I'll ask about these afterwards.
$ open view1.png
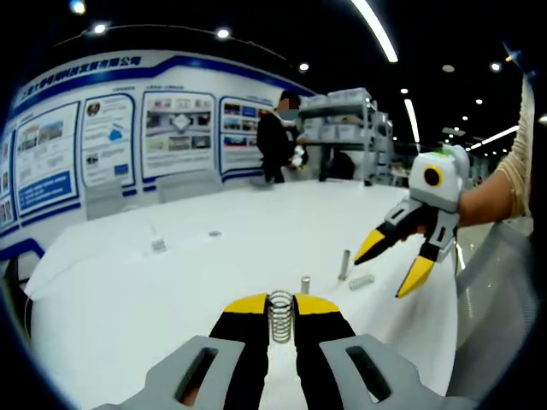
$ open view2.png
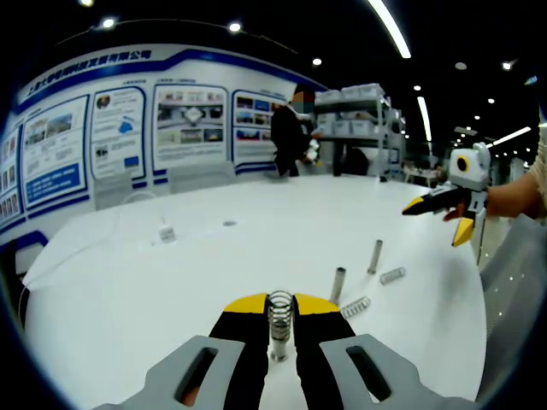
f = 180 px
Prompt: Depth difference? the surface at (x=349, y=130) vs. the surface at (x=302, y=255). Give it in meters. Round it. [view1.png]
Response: The surface at (x=349, y=130) sits 1.91 m further back.

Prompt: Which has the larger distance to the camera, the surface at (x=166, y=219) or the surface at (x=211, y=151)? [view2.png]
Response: The surface at (x=211, y=151) is further away.

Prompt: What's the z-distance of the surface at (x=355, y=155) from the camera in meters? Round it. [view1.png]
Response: I'd say 2.35 m.

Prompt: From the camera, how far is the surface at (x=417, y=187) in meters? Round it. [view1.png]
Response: The surface at (x=417, y=187) sits about 0.18 m away.

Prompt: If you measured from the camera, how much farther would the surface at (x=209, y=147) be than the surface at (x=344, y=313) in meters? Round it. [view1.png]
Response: 1.84 m behind.

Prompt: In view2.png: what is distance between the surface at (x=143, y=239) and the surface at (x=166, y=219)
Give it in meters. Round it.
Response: The distance is about 0.15 m.

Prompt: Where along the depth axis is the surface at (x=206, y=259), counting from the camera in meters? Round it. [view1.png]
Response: Somewhere near 0.37 m.

